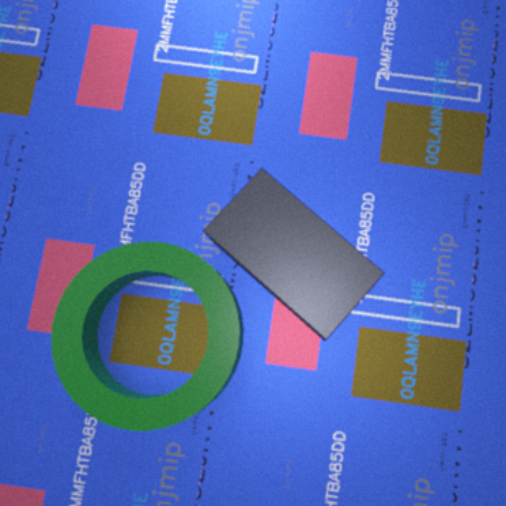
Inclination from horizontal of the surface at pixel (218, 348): 0°
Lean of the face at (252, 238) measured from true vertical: 90°
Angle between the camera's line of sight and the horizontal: 78°
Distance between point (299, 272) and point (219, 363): 7 centimeters
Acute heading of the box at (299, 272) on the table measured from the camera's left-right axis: 42°
